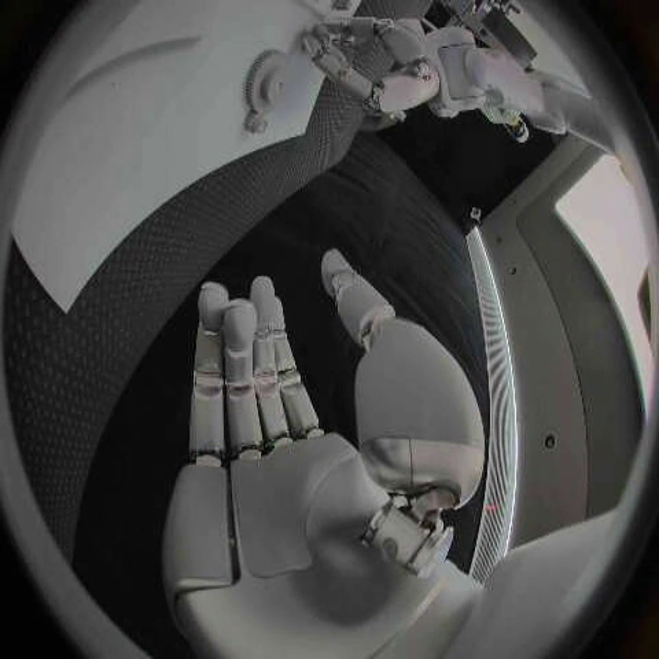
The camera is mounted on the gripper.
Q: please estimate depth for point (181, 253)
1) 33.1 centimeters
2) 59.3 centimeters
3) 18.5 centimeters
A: 3)
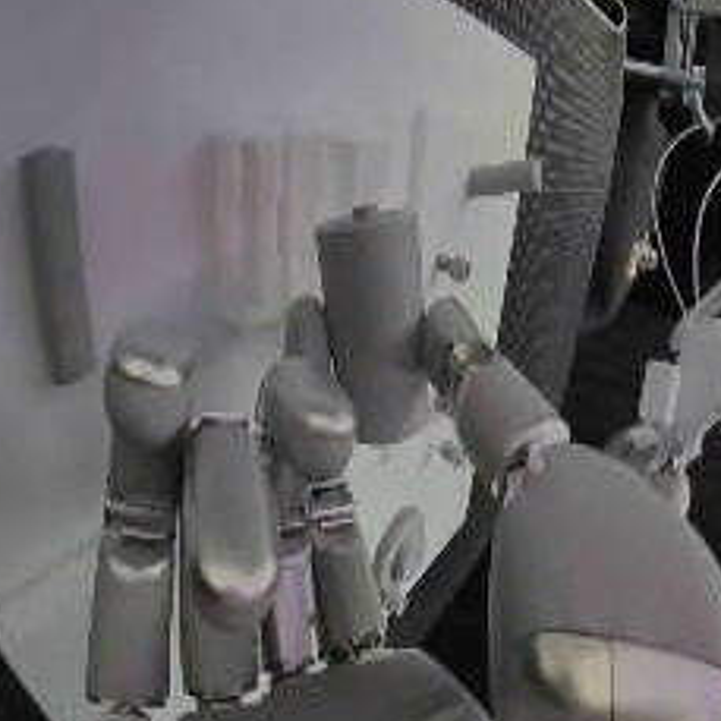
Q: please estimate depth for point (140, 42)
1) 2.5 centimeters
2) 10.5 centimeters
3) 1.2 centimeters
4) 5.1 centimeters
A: 2)
